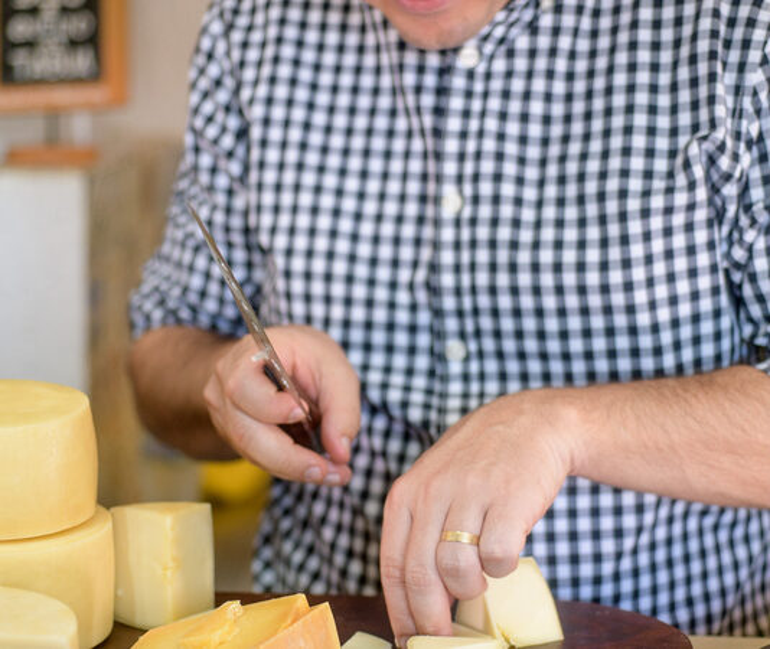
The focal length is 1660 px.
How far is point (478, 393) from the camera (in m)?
1.243
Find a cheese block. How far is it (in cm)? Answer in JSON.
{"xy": [162, 561], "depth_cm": 106.9}
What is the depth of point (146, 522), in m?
1.077
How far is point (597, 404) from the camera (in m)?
1.101
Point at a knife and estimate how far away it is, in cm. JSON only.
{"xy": [268, 354], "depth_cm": 108.0}
